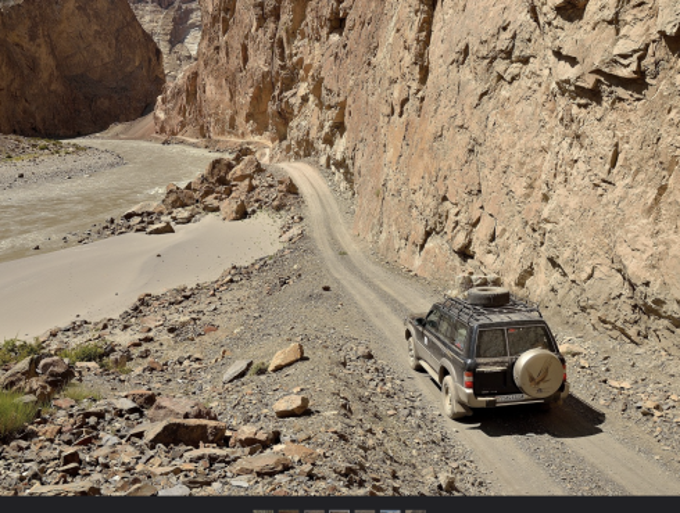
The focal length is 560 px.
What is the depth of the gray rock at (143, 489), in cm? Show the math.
Edges: (126, 491), (157, 491)
Physical size ≈ 36.9 cm
Apparent size = 157 - 126 = 31 px
Depth = focal length × physical size / apparent size = 560 × 36.9 / 31 = 666.6 cm
